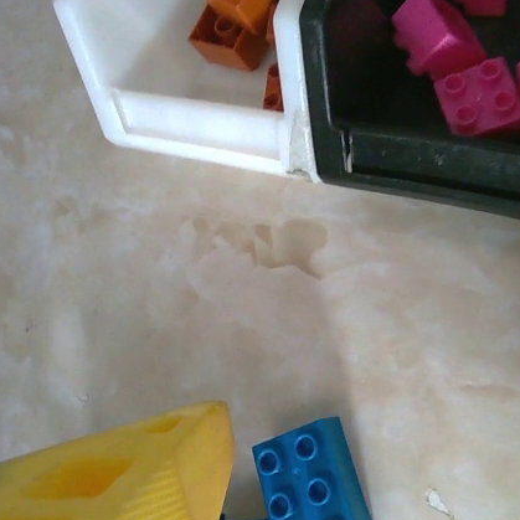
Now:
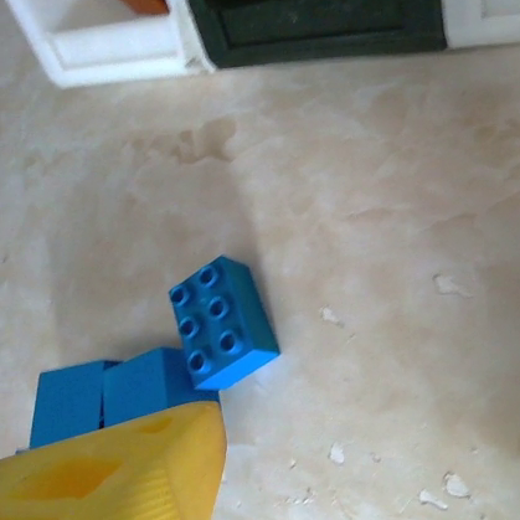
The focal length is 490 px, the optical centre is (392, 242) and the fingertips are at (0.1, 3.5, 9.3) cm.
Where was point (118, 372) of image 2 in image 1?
out of view
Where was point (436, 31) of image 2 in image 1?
out of view
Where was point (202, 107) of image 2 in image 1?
[284, 199]
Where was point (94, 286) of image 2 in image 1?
[143, 392]
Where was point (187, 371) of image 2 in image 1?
out of view
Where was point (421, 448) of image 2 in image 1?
out of view
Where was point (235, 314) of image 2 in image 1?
[337, 499]
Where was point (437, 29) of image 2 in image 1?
out of view
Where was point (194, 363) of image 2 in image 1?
out of view
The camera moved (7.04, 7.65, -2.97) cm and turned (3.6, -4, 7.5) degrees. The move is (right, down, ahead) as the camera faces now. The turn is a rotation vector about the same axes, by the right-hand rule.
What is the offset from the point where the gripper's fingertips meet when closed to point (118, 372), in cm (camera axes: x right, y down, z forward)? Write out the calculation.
Same point in image 1: out of view, so can't triangulate
Depth by eye ≈ 19.9 cm
Right of the camera ≈ -11.3 cm
Down from the camera ≈ 5.4 cm
From the fingertips = (right, down, depth) − fingertips = (-11.3, 5.4, 19.9) − (0.1, 3.5, 9.3) = (-11.4, 1.9, 10.6) cm
Between the fingers? no
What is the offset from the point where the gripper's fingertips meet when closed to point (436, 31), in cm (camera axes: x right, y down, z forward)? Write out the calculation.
Same point in image 1: out of view, so can't triangulate
Depth by eye ≈ 19.2 cm
Right of the camera = (x − centre x) × depth / focal length = (436 − 392) × 19.2 / 490 = 1.7 cm
Down from the camera = (y − centre y) × depth / focal length = (31 − 242) × 19.2 / 490 = -8.3 cm
From the fingertips = (right, down, depth) − fingertips = (1.7, -8.3, 19.2) − (0.1, 3.5, 9.3) = (1.6, -11.8, 9.9) cm
Between the fingers? no
